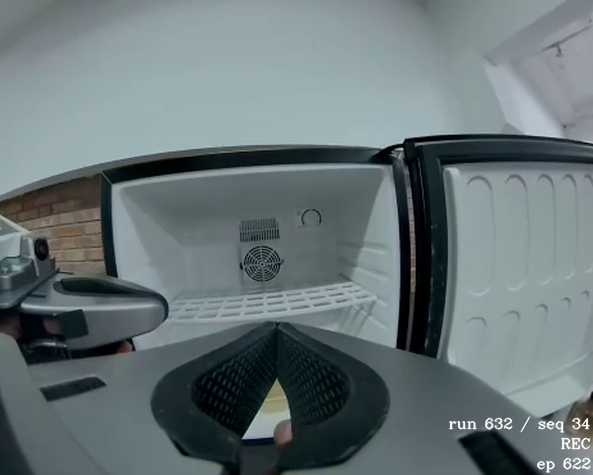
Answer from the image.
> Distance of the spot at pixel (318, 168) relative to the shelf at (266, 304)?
22.7 centimeters.
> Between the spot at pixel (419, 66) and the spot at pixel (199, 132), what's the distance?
125.0 centimeters.
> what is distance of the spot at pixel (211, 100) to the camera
56.9 centimeters.
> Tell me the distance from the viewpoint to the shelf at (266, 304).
31.1 centimeters.
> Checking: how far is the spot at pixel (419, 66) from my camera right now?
78.5 centimeters.
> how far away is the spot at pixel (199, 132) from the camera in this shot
57.1 centimeters.
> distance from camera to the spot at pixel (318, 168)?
23.3 centimeters.
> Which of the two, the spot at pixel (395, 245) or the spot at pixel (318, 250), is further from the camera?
The spot at pixel (318, 250).
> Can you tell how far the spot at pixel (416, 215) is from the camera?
22.0 centimeters.
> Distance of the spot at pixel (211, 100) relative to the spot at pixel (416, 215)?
74.2 centimeters.
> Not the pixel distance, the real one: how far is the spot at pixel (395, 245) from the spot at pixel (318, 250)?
21.6 centimeters.
